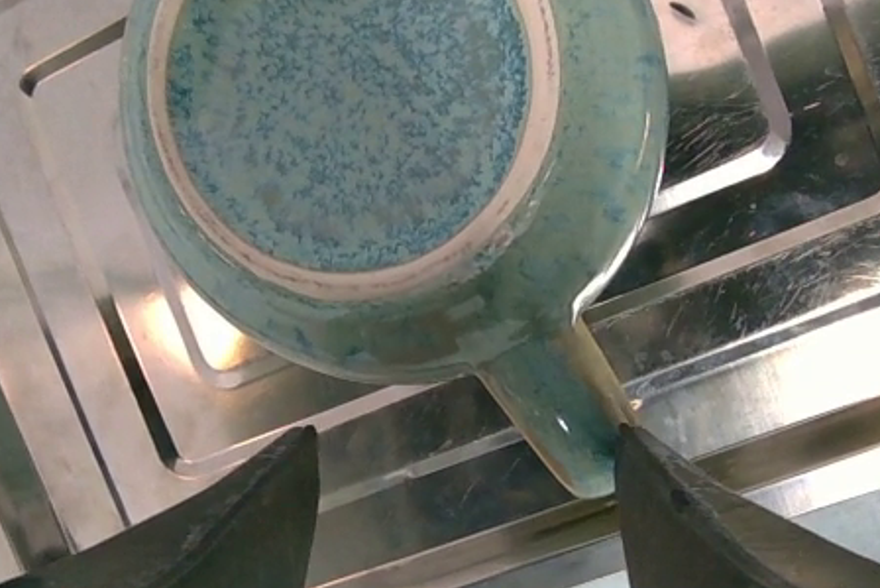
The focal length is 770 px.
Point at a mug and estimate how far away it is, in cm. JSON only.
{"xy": [393, 83], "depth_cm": 12.7}
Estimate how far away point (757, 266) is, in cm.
19.9
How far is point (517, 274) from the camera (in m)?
0.133
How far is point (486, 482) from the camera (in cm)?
21.7
